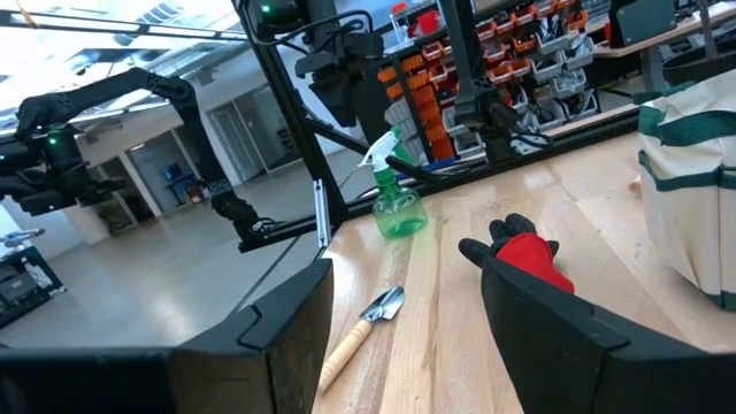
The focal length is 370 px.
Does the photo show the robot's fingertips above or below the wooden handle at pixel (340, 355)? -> Above.
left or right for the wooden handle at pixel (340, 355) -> Left.
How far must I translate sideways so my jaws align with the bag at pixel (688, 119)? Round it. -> 21 cm to the right.
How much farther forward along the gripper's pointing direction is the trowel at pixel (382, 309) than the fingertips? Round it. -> 28 cm.
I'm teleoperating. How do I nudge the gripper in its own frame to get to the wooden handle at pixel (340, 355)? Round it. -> 4 cm to the left, 22 cm down, 21 cm forward.
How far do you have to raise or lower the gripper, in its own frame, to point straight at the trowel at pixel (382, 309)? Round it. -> 21 cm down.
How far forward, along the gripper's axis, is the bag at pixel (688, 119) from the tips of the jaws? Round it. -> 16 cm.
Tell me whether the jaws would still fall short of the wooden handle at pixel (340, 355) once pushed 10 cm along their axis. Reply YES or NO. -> YES.
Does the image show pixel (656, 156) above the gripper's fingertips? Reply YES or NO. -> YES.
